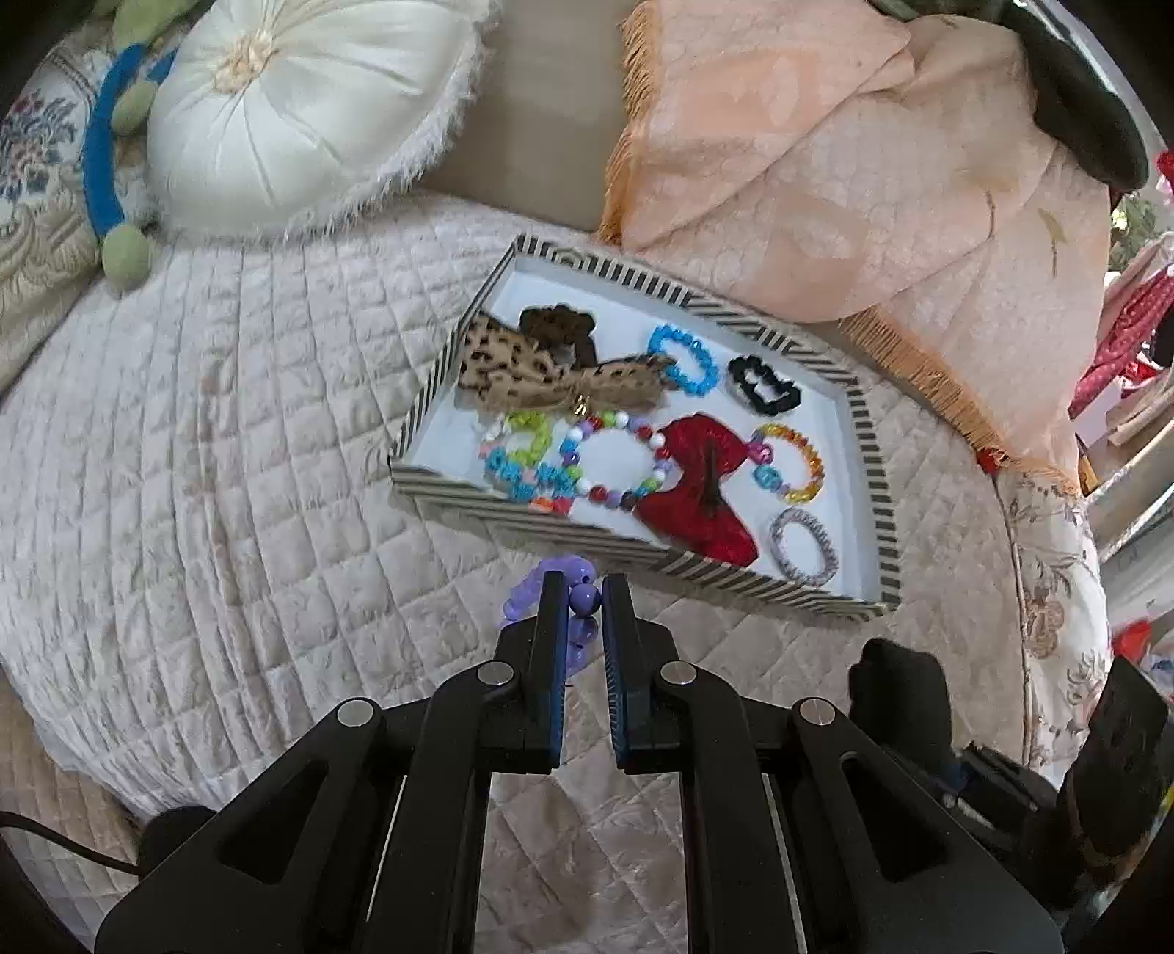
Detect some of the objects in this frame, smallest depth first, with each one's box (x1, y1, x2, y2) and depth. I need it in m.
striped white box: [389, 235, 900, 618], 0.232 m
colorful beaded bracelet: [480, 412, 575, 514], 0.244 m
blue beaded bracelet: [484, 446, 576, 503], 0.252 m
leopard print bow: [458, 313, 674, 412], 0.253 m
red bow: [635, 414, 758, 567], 0.256 m
silver beaded bracelet: [769, 506, 839, 587], 0.281 m
colorful beaded bracelet: [558, 411, 671, 511], 0.291 m
brown scrunchie: [519, 304, 597, 369], 0.294 m
colorful beaded bracelet: [746, 423, 825, 504], 0.306 m
blue beaded bracelet: [647, 324, 720, 397], 0.344 m
black beaded bracelet: [728, 355, 801, 416], 0.347 m

